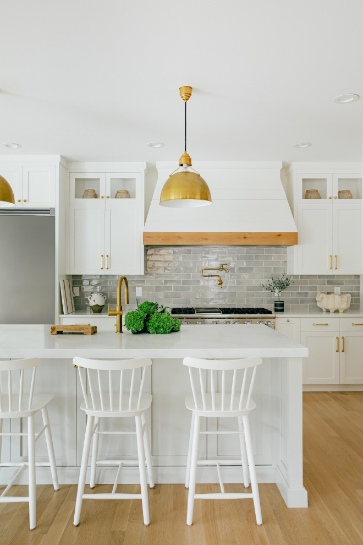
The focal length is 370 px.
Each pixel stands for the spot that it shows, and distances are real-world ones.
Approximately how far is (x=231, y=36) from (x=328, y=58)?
0.66 metres

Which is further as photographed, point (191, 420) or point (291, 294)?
point (291, 294)

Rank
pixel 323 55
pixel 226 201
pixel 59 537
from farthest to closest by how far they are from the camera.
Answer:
pixel 226 201
pixel 323 55
pixel 59 537

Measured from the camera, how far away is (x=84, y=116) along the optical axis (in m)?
3.13

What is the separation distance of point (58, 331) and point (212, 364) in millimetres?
1279

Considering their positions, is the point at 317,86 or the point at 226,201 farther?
the point at 226,201

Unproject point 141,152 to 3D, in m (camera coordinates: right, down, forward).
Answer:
(-0.44, -1.32, 4.06)

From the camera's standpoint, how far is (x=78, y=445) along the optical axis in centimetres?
242

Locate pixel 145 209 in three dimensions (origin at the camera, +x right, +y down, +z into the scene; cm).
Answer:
(-45, -79, 462)

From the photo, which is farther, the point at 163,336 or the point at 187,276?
the point at 187,276

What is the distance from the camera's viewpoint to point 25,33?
2053 millimetres

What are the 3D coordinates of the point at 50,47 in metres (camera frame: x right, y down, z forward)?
(-0.77, -1.32, 2.18)

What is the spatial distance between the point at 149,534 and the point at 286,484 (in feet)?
2.79

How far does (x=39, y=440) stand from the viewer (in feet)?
7.97

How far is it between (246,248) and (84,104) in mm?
2709

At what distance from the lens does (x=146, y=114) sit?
308 centimetres

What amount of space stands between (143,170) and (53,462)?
3251 mm

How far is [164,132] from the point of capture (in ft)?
11.4

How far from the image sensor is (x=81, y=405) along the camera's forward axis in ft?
6.81

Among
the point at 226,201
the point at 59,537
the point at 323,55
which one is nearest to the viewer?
the point at 59,537

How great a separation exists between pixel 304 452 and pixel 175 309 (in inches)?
85.3

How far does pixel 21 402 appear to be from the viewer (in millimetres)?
2045

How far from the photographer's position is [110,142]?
12.3 feet
